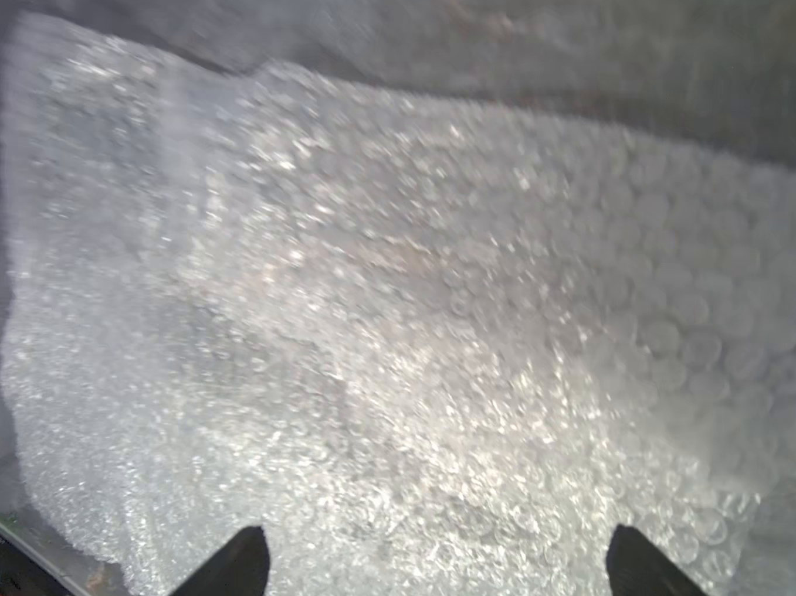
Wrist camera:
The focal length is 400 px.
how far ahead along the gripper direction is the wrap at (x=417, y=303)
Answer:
8.8 cm
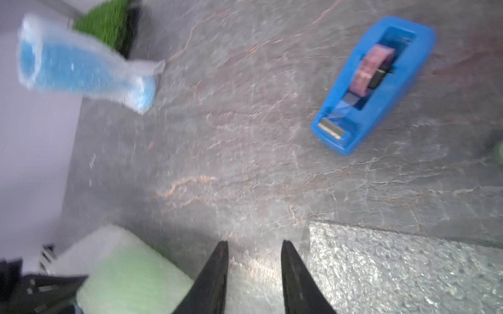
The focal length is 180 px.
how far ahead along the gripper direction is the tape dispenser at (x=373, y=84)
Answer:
10.7 cm
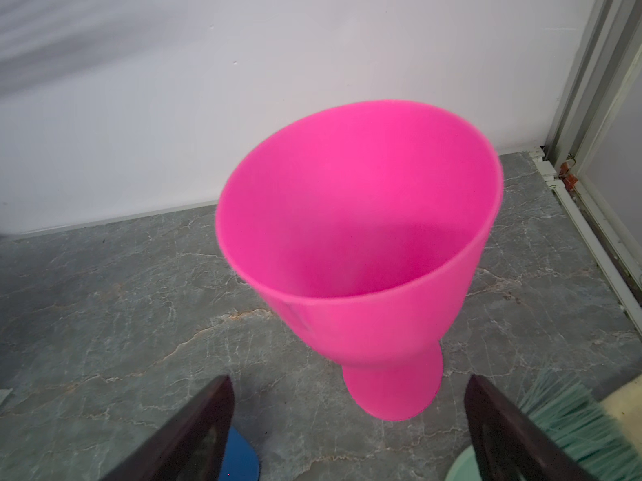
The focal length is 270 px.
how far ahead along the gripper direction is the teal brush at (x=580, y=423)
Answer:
3.1 cm
